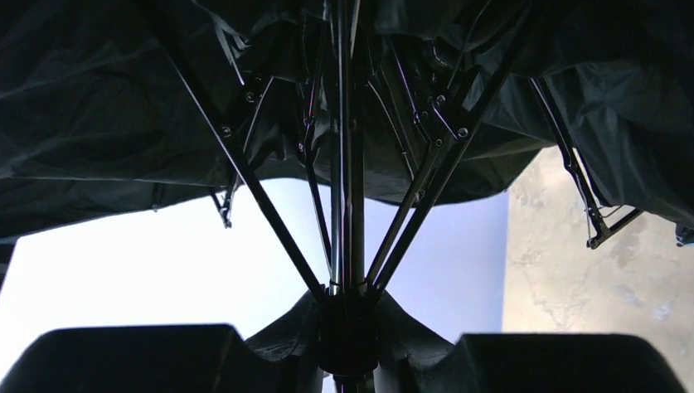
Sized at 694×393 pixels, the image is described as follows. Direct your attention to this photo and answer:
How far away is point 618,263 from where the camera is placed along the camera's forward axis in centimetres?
36.2

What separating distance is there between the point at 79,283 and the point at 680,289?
2.812ft

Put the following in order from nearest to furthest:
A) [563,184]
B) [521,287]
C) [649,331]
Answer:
1. [649,331]
2. [563,184]
3. [521,287]

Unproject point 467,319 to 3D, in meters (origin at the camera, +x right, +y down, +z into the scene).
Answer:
(0.217, 0.222, 0.641)

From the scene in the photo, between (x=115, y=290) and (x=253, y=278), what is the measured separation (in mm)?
253

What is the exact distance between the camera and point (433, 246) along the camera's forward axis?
0.664 meters

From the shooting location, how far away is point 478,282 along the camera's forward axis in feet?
2.126

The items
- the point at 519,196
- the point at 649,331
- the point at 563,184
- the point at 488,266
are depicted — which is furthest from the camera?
the point at 488,266

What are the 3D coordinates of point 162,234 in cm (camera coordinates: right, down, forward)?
(-34.1, 7.0, 66.7)

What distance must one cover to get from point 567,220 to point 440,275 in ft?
0.836

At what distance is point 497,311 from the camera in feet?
2.088

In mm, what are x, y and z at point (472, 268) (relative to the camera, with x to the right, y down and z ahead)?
(230, 131, 652)

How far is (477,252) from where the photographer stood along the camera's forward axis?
0.655 metres

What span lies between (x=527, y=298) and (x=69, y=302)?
31.18 inches

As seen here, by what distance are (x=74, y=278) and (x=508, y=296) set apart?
780 millimetres

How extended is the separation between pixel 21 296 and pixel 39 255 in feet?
0.253

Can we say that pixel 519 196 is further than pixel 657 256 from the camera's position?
Yes

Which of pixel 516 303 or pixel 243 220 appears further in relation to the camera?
pixel 243 220

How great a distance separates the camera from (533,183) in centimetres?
56.3

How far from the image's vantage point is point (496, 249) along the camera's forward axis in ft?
2.139

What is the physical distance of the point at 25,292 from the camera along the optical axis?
66.3 centimetres

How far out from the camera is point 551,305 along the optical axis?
1.541 feet

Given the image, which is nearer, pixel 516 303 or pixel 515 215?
pixel 516 303
